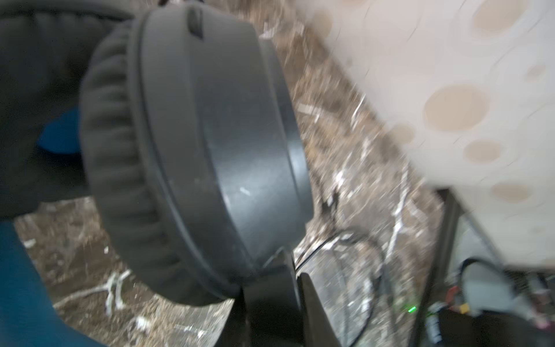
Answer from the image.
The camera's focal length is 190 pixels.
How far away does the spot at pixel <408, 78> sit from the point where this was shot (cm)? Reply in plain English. Roughly 42.7 cm.
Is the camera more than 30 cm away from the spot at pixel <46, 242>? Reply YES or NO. NO.
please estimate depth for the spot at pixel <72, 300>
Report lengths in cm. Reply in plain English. Its depth is about 17.8 cm.
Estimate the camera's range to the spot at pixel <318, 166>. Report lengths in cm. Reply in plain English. Looks like 34.3 cm.
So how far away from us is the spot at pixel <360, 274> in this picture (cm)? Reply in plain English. The camera is 32.0 cm from the spot at pixel <360, 274>.
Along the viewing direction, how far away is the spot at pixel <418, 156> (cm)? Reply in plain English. It's roughly 49.9 cm from the lens.
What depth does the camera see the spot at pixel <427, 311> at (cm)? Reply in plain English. It's 35.3 cm away.
